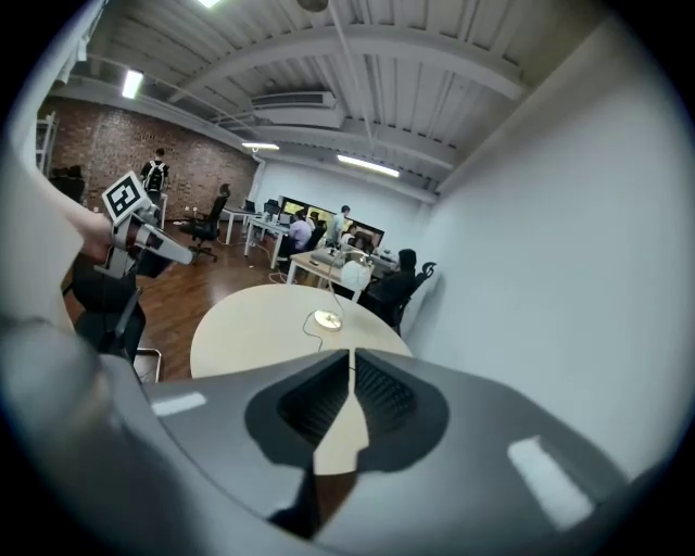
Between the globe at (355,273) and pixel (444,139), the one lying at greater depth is pixel (444,139).
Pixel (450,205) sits 2.11 meters from the camera.
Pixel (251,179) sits 4.49 meters from the camera.
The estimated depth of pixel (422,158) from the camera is 2.11 meters.
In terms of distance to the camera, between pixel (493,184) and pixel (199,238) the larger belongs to pixel (199,238).
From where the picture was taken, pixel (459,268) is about 1.30 meters away.
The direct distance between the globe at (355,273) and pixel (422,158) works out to 2.55 meters.
